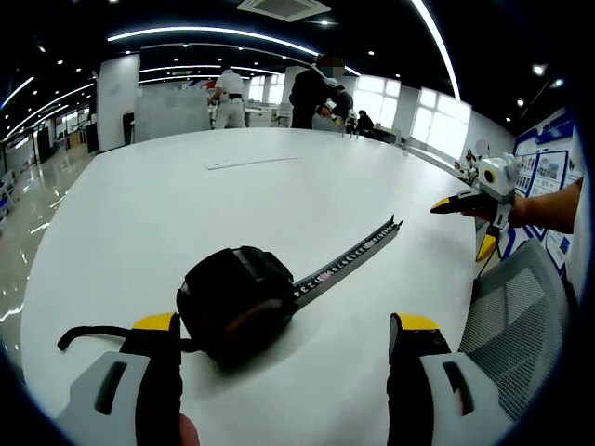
Tell me how far into the scene the spot at x=303, y=256 sits, measured from the camera. Use cm. Return JSON.
Answer: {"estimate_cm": 24.6}
How far off is the spot at x=243, y=152 from whoever took this picture in cm? Return JSON.
Answer: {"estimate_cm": 58.5}
The spot at x=191, y=94 and the spot at x=340, y=258: which one is nearer to the camera? Return JSON.
Answer: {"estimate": "spot at x=340, y=258"}
Tell me if the spot at x=336, y=355 is farther away than the spot at x=214, y=221. Return JSON.
Answer: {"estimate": false}
